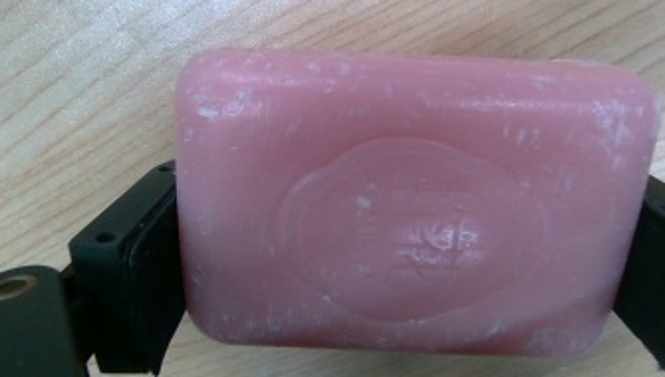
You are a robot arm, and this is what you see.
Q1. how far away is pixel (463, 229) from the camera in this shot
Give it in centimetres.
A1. 6.5 cm.

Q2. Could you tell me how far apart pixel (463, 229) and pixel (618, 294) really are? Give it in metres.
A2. 0.036 m.

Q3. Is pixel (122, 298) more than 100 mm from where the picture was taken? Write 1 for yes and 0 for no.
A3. 0

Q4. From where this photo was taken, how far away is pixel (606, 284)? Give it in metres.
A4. 0.070 m.

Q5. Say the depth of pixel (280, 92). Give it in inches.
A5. 2.4 in.

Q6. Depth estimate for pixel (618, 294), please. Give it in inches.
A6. 3.0 in.

